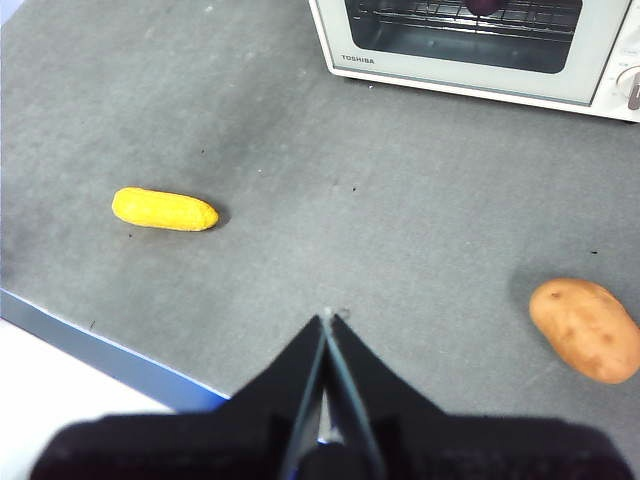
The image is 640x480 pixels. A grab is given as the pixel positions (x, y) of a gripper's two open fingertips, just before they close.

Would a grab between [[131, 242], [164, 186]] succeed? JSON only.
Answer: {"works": true}

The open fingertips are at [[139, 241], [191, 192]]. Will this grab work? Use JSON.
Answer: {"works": true}

